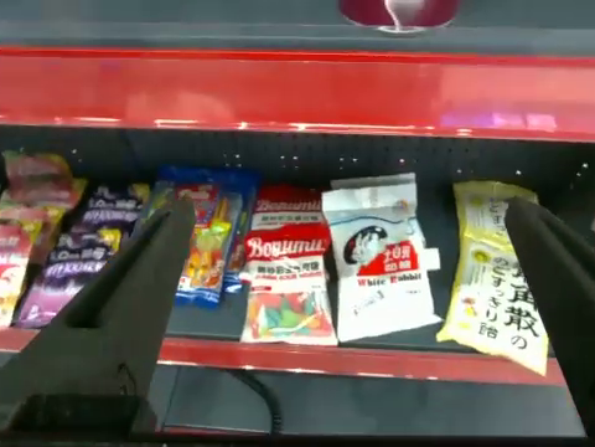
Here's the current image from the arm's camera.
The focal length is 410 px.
What's the distance from my viewpoint to the spot at (9, 266)? In cm, please. approximately 62.4 centimeters
Need the farther of the spot at (78, 226) and the spot at (489, 330) from the camera. the spot at (78, 226)
From where the camera stands, is the spot at (439, 301) or the spot at (510, 46) closer? the spot at (510, 46)
Could you estimate how far the spot at (29, 325) is from the camera? In cm, please. approximately 59.0 centimeters
how far is it the spot at (29, 325) to the spot at (439, 301)
In cm, please. approximately 57.4 centimeters
please estimate depth for the spot at (361, 63)
In cm, please. approximately 20.1 centimeters
What's the distance between the spot at (361, 63) and the spot at (510, 46)? In cm, please. approximately 7.4 centimeters
